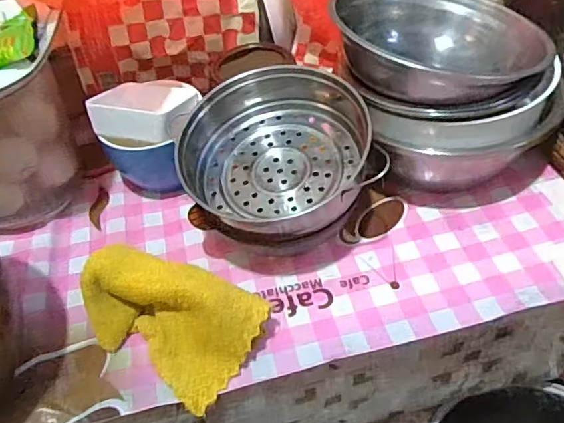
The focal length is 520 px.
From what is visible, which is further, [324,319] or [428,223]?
[428,223]

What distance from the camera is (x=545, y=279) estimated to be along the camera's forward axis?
45.7 centimetres

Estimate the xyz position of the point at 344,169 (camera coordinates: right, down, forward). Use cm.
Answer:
(5.7, -3.8, 48.1)

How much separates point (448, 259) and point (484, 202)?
0.273 ft

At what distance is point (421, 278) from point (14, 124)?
410mm

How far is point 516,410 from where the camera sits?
747mm

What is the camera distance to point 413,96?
0.477 metres

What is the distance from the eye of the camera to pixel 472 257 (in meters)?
0.481

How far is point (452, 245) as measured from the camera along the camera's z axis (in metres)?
0.491

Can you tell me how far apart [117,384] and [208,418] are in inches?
3.37

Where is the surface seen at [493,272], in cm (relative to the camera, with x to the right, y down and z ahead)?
(19.0, 5.5, 46.8)

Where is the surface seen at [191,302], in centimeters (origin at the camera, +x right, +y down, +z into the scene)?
(-7.5, 7.5, 42.4)

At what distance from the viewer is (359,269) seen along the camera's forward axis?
486mm

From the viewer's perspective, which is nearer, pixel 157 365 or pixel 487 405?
pixel 157 365

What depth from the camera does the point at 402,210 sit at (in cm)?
53.0

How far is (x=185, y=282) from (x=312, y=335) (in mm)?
117

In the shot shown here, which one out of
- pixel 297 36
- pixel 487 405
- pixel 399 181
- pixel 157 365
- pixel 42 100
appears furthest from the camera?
pixel 487 405

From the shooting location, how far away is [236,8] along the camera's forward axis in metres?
0.587

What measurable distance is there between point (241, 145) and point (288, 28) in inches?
7.82

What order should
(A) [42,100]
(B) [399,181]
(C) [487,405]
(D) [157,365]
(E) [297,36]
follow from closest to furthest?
(D) [157,365], (A) [42,100], (B) [399,181], (E) [297,36], (C) [487,405]

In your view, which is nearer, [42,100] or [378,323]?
[378,323]

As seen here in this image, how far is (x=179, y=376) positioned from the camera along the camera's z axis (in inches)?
16.73

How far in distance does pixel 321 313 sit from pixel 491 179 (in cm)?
22.5
